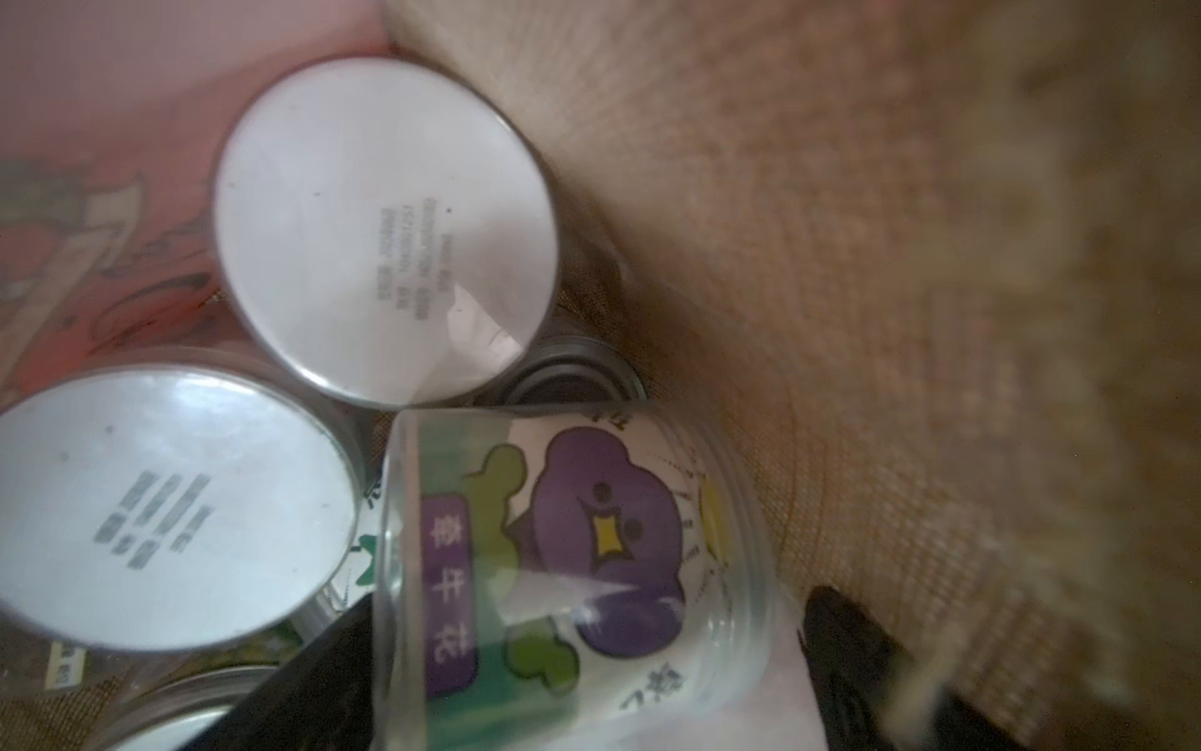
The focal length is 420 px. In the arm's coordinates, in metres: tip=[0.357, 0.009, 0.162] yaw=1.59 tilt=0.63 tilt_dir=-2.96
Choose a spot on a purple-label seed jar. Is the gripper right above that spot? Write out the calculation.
Purple-label seed jar: pixel (585, 553)
Spot straight below the gripper: (600, 612)
Offset right in the image ≈ -0.001 m
Offset up in the image ≈ 0.015 m
Image right, in the arm's axes = (cos(yaw), sin(yaw)) = (cos(1.59), sin(1.59)) = (-0.019, 1.000)
Image up, in the arm's axes = (-sin(yaw), cos(yaw)) = (-1.000, -0.019)
Move = offset right × image right + offset up × image up = -0.001 × (-0.019, 1.000) + 0.015 × (-1.000, -0.019) = (-0.015, -0.001) m
New position = tip + move = (0.357, 0.009) + (-0.015, -0.001) = (0.342, 0.008) m
Distance to move = √((-0.015)² + (-0.001)²) = 0.015 m
Lined up (within 0.02 m)? 0.015 < 0.02, so yes
